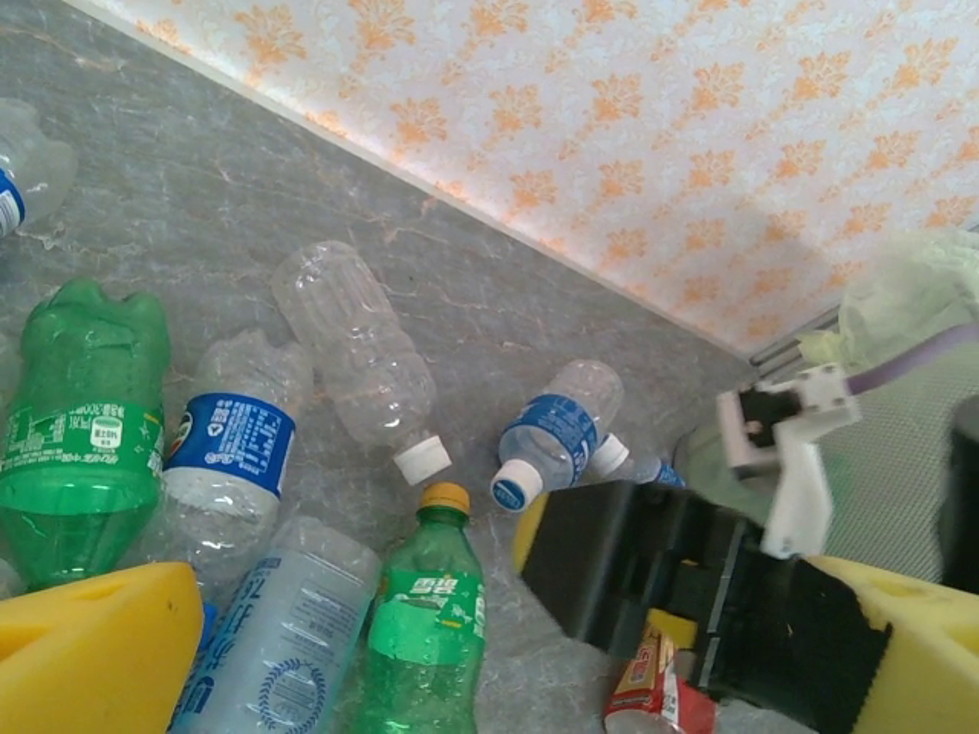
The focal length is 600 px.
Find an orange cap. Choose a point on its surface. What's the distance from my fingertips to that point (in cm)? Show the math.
Where the fingertips would meet: at (489, 591), depth ≈ 9.4 cm
Orange cap: at (450, 496), depth ≈ 35.8 cm
Forward = object depth - fingertip depth = 35.8 - 9.4 = 26.4 cm
Right of the fingertips ≈ -2.0 cm
Down from the fingertips ≈ 4.1 cm
Straight-line distance = √(forward² + right² + down²) = √(26.4² + (-2.0)² + 4.1²) = 26.8 cm
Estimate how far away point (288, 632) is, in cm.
25.4
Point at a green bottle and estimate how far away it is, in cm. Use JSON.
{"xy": [83, 442], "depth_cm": 24.0}
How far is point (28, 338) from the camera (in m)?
0.269
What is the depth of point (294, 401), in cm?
32.0
